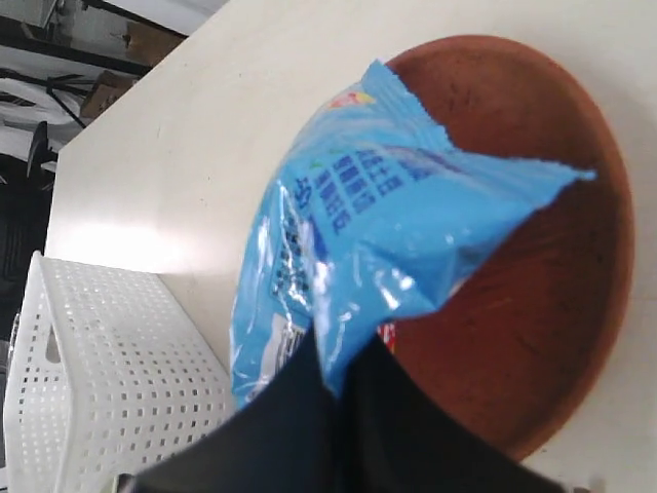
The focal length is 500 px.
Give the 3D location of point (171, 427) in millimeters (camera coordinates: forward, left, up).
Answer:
(261, 80, -103)

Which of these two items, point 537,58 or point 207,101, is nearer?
point 537,58

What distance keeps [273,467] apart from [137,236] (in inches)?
17.63

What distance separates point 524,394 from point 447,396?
0.092ft

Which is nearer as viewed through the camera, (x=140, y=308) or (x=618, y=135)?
(x=618, y=135)

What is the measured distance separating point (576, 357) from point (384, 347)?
63 millimetres

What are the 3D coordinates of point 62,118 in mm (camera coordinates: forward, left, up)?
(2432, 1264, 511)

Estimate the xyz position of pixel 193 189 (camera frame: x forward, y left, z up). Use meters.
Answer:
(0.378, 0.100, 0.027)

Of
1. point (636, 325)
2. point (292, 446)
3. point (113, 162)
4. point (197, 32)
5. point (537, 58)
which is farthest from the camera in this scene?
point (113, 162)

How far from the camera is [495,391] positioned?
151 mm

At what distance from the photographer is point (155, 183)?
45.3 cm

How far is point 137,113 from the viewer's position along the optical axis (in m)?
0.53

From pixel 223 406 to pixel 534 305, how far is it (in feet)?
0.63

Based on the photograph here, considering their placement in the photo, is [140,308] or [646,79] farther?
[140,308]

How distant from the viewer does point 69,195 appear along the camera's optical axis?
2.565 ft

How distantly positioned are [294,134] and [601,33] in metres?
0.16

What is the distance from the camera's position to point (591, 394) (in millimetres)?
134

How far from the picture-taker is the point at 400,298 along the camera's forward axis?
81 mm

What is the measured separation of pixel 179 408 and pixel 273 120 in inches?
6.44

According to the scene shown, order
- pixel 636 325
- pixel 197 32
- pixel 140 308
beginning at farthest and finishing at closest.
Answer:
1. pixel 197 32
2. pixel 140 308
3. pixel 636 325

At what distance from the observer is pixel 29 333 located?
0.41m

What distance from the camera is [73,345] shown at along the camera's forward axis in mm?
269

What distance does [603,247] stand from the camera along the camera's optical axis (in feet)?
0.43
